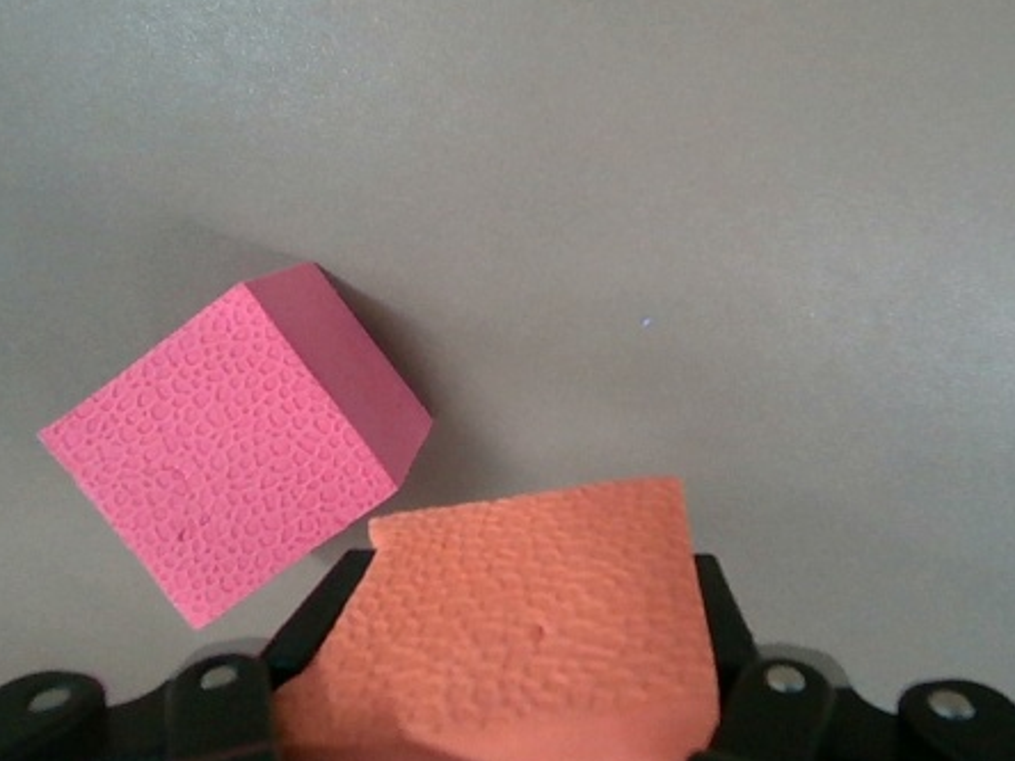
How wide is the pink block seen at (229, 439) where the fingers would close on it? (in cm) No need to be exact.
=> 8 cm.
Please compute the straight-line distance between the orange block seen at (529, 638) and the pink block seen at (229, 439). (in cm) No need to be exact.
=> 11 cm.
The orange block seen at (529, 638) — depth? (in cm) No need to be exact.
=> 11 cm.
